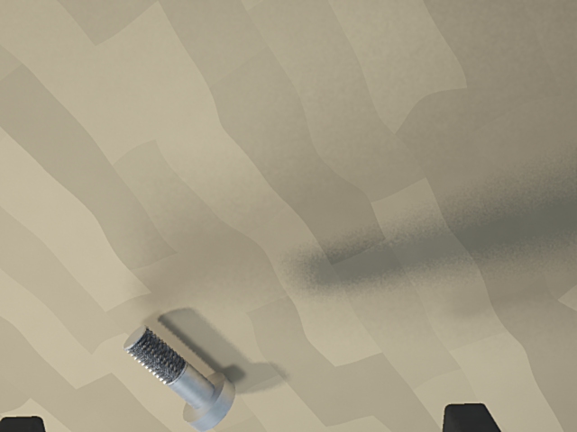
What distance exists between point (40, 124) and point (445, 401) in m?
0.158

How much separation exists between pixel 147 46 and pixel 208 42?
16 mm

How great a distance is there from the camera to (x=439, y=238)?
0.132 m

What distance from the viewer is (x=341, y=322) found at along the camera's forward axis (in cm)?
14.9

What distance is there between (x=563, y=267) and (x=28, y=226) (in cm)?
16.1

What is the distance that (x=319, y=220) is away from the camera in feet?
0.433

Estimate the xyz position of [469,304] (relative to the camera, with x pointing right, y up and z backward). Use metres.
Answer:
(0.056, -0.028, -0.142)

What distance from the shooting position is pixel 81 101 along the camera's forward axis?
0.121 meters

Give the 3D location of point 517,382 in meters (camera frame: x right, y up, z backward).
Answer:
(0.078, -0.057, -0.155)

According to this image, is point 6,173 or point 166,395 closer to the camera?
point 6,173

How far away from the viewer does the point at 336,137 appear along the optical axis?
0.120 m

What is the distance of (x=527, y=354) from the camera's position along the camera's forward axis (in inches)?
5.87

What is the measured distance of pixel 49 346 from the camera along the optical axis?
163 mm

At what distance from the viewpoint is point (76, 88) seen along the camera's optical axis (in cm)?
11.9

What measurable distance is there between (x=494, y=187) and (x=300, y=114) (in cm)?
5.6

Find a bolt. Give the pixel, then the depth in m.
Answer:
(184, 380), 0.147 m

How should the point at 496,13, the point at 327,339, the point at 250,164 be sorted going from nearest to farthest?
1. the point at 496,13
2. the point at 250,164
3. the point at 327,339

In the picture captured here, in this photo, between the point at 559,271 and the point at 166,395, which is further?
the point at 166,395
